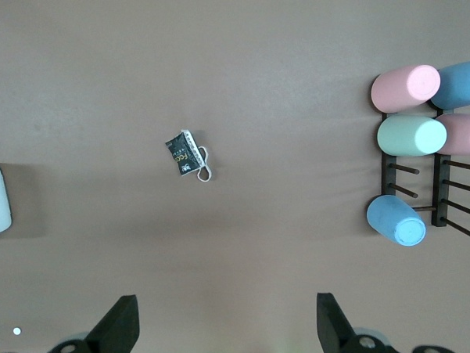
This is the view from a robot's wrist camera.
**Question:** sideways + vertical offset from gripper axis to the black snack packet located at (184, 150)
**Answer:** Left 105 mm, up 84 mm.

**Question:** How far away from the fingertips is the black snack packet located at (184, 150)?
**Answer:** Roughly 442 mm.

